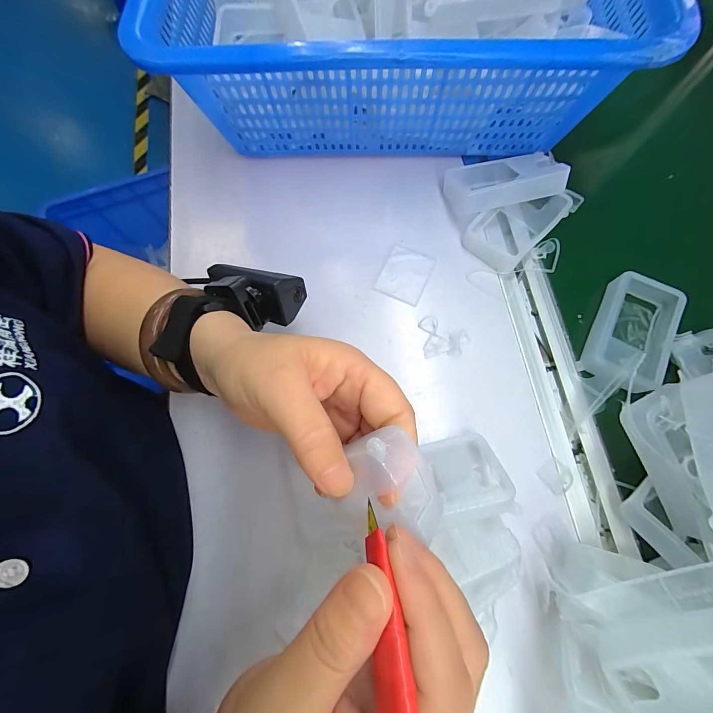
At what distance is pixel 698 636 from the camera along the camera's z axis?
0.153 m

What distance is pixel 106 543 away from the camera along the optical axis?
0.163m

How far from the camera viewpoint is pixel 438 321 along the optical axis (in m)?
0.280

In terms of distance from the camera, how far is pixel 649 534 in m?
0.217

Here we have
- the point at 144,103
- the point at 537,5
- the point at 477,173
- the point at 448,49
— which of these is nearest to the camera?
the point at 448,49

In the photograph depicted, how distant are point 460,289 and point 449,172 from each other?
4.58 inches

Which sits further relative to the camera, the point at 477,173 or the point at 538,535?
the point at 477,173

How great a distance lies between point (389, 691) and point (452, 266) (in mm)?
282

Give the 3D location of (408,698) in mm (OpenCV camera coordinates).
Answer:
(14, 91, 87)

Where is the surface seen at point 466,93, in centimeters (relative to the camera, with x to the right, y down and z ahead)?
(8.4, -20.0, 24.9)

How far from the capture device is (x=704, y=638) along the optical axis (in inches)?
5.95

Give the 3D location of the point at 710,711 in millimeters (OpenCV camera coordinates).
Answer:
(175, 175, 161)

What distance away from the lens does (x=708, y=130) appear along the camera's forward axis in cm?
65.3

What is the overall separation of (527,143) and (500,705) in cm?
43.7

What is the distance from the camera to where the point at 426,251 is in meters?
0.301

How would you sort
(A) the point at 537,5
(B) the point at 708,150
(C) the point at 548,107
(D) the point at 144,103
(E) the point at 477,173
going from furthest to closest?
(D) the point at 144,103, (B) the point at 708,150, (E) the point at 477,173, (C) the point at 548,107, (A) the point at 537,5

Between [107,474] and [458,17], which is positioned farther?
[458,17]

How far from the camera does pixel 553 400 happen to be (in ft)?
0.875

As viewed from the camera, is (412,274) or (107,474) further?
(412,274)

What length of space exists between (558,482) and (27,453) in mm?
318

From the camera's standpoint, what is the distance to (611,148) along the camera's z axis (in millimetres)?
754

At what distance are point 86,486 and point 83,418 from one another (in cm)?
3.4

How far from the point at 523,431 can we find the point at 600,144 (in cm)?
85.7
